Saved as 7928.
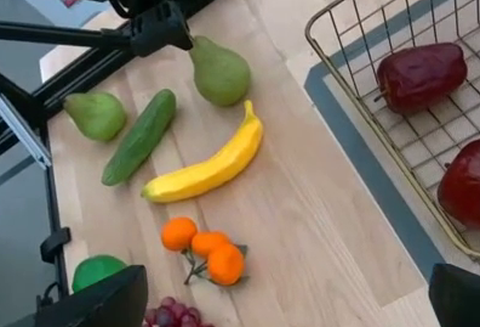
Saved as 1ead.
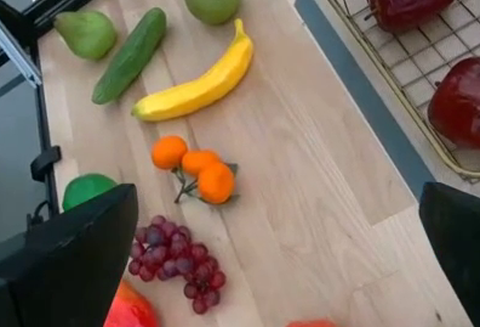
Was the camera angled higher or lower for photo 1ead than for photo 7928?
lower

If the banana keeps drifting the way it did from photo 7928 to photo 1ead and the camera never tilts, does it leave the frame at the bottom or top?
top

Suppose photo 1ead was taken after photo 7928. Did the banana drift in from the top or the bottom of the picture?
the bottom

